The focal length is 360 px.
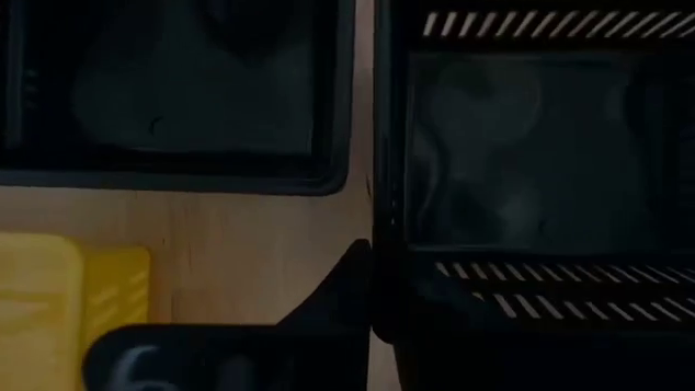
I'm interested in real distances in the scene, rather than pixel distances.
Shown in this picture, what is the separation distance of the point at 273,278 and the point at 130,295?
55 millimetres

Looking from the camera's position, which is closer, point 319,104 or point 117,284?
point 117,284

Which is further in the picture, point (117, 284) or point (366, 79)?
point (366, 79)

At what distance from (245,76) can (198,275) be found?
0.090 metres

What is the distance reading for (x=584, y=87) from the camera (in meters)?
0.152

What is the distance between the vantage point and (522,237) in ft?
0.494

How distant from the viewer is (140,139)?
6.22 inches

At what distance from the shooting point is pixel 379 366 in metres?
0.152

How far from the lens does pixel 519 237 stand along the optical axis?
0.150 metres

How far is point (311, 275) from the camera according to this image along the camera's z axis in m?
0.154

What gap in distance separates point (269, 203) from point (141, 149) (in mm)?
62

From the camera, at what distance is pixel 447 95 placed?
153mm

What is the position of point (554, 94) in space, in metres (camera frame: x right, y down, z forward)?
(0.089, -0.044, 0.152)

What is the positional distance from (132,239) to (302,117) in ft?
0.305

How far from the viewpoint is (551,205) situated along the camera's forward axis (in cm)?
15.1

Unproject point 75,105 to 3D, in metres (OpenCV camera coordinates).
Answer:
(-0.123, -0.041, 0.159)

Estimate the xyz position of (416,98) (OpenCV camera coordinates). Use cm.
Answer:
(3.0, -4.2, 15.3)

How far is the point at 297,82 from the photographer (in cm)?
15.6

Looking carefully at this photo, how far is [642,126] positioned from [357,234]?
13.2 cm

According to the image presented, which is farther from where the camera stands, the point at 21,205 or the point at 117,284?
the point at 21,205

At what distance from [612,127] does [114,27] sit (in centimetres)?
22.5
